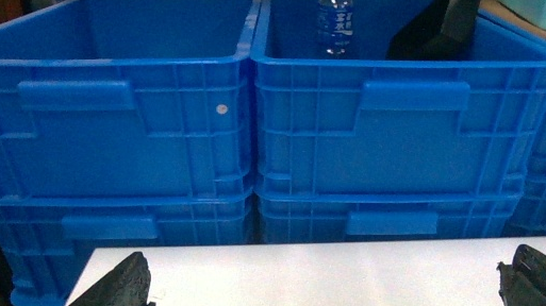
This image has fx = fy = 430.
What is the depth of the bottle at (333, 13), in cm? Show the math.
Physical span ≈ 5.6 cm
Edge pixels: (317, 13), (352, 13)
Span in pixels = 352 − 317 = 35 px
Depth = focal length × physical span / span in pixels = 430 × 5.6 / 35 = 68.8 cm
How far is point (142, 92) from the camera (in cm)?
40.2
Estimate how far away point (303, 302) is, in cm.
42.1
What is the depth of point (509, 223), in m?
0.563
